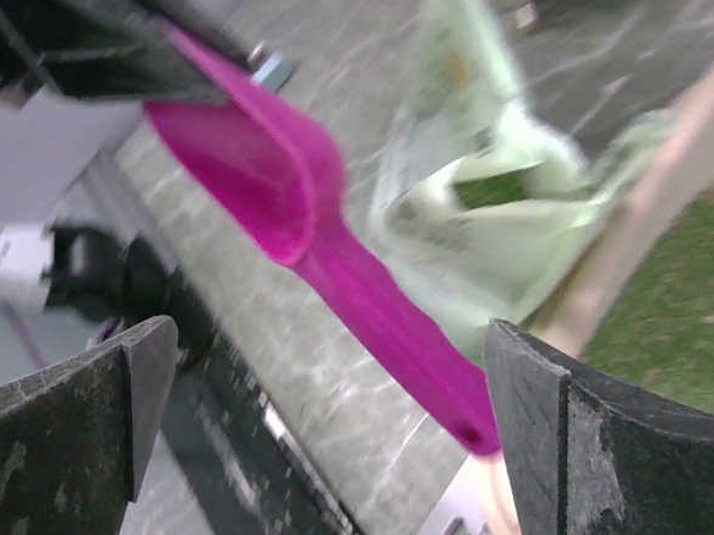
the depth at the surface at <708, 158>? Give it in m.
0.407
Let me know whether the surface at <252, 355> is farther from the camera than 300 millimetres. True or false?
True.
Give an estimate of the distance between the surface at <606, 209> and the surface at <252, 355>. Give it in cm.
40.4
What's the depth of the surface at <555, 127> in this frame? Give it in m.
0.470
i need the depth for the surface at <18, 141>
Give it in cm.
68.9
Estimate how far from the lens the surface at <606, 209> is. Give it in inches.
8.4
